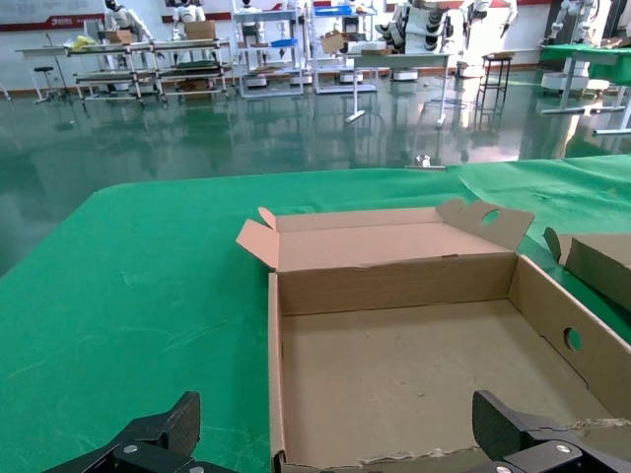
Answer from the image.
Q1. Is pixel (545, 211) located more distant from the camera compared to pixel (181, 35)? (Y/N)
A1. N

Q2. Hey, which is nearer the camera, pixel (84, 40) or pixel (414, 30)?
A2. pixel (414, 30)

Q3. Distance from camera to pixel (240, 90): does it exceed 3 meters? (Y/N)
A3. Y

